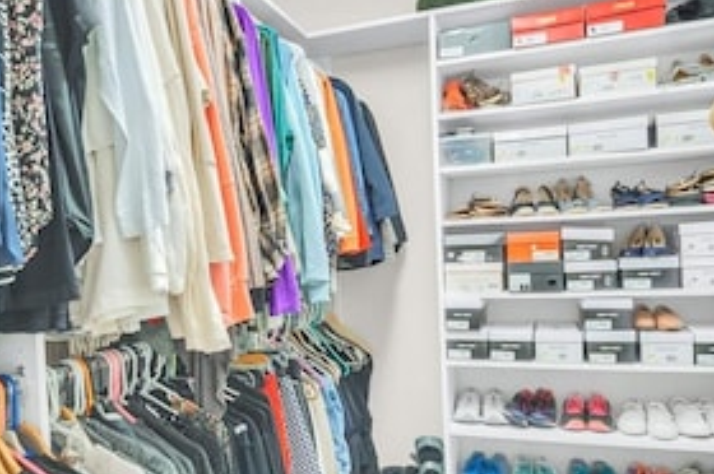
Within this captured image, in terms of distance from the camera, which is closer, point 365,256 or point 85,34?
point 85,34

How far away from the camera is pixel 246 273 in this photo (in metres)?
1.34

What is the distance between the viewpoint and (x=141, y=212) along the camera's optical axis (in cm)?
102

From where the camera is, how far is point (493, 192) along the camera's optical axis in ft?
9.42

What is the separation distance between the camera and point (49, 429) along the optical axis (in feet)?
3.69

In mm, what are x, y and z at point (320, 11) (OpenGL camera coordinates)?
(-200, 1042, -3126)

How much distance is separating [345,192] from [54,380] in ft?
4.32

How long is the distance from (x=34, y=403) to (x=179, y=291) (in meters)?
0.34

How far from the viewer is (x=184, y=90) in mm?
1235

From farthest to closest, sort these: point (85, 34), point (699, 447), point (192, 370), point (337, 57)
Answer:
point (337, 57) → point (699, 447) → point (192, 370) → point (85, 34)

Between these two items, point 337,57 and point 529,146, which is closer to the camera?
point 529,146

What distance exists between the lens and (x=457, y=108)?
2.65 meters

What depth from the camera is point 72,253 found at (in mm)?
914

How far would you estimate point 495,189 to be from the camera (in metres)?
2.87

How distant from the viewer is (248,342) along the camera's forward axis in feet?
5.74

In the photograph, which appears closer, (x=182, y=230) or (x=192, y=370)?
(x=182, y=230)

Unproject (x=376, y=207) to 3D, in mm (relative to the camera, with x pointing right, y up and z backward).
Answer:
(54, 105, -2584)

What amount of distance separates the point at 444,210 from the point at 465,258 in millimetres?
246

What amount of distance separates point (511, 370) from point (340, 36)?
1585mm

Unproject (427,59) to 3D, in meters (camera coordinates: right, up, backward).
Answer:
(0.28, 0.76, -2.97)

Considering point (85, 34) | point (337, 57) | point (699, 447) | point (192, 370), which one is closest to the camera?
point (85, 34)

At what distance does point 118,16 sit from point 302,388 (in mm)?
1311

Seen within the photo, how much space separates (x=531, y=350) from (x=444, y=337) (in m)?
0.32
